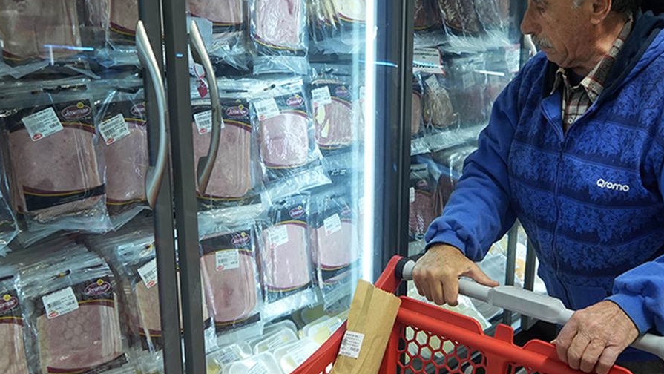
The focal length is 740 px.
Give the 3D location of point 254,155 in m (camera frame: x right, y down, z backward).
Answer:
(-0.23, -0.09, -2.25)

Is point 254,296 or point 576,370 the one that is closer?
point 576,370

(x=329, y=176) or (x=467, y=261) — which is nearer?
(x=467, y=261)

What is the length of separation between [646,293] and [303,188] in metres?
1.41

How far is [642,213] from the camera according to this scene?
1.35m

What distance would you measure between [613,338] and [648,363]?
18.8 inches

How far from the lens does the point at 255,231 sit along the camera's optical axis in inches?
92.0

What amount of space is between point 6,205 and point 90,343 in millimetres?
400

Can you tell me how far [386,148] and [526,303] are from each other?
4.45 ft

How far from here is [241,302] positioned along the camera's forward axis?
224cm

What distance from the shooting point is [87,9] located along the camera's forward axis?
181cm

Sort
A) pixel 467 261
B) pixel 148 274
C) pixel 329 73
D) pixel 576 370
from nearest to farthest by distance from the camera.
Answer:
pixel 576 370
pixel 467 261
pixel 148 274
pixel 329 73

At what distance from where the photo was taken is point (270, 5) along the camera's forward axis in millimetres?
2201

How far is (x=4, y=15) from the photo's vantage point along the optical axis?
5.54 ft

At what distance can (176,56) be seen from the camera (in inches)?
65.6

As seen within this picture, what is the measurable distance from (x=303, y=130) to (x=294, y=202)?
0.25m

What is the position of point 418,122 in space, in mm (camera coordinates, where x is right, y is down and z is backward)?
(318, -238, -2730)

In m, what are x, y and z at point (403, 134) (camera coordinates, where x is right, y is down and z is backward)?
(0.23, -0.17, -2.43)

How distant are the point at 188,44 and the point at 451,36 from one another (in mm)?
1355

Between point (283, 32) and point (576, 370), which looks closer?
point (576, 370)

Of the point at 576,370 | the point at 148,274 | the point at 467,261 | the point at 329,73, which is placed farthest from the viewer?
the point at 329,73

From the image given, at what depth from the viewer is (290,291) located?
2.44 meters

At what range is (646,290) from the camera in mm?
1108
